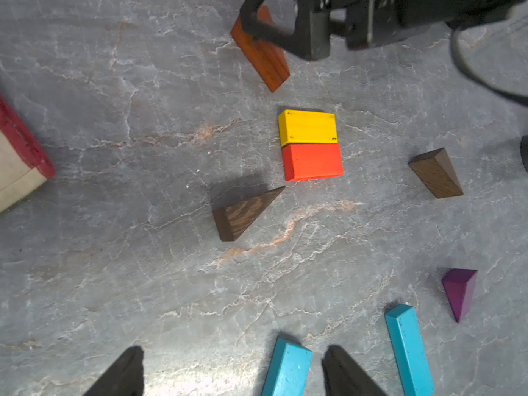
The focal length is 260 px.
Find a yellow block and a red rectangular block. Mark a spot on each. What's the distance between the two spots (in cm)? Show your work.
Yellow block: pixel (305, 127), depth: about 24.3 cm
Red rectangular block: pixel (313, 161), depth: about 24.2 cm
Gap in the image plane: about 3.2 cm
Depth gap = 24.3 - 24.2 = 0.1 cm
Straight-line distance = sqrt(gap in the image plane^2 + depth gap^2) = sqrt(3.2^2 + 0.1^2) = 3.2 cm
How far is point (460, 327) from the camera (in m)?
0.33
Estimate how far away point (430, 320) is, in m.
0.30
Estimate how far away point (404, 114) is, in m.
0.32
